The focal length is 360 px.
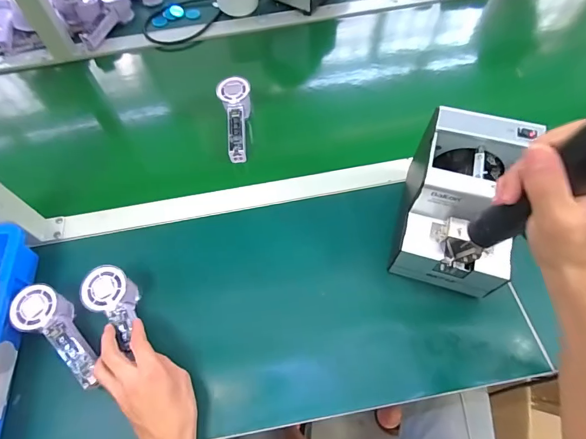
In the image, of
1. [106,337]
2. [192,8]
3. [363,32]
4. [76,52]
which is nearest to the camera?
[106,337]

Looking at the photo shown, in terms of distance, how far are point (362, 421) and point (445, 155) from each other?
891mm

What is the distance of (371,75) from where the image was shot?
729 millimetres

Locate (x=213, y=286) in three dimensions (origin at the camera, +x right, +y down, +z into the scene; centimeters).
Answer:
(-11.7, 9.9, 52.2)

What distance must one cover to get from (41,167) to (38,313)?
0.51m

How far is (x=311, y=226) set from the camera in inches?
23.16

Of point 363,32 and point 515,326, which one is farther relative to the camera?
point 363,32

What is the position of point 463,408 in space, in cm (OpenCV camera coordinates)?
(26.2, 29.1, 56.9)

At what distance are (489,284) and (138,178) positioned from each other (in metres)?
0.90

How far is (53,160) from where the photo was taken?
83.0 centimetres

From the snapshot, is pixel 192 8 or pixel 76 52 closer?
pixel 76 52

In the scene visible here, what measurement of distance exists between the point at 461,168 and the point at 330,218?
0.20 meters

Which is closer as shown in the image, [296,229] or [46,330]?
[46,330]

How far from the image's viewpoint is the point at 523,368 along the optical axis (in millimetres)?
461

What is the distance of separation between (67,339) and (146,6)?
796mm

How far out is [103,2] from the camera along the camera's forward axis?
0.78 meters

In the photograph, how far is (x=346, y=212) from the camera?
589 mm

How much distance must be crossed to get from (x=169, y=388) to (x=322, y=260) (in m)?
0.28

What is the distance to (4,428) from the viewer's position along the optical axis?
16.70 inches

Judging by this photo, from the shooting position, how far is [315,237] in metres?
0.58

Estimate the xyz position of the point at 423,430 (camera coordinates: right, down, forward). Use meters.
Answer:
(0.200, 0.325, 0.567)

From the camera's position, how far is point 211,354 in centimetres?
47.1

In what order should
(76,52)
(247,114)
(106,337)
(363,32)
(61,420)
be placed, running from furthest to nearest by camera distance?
(363,32) → (76,52) → (247,114) → (61,420) → (106,337)
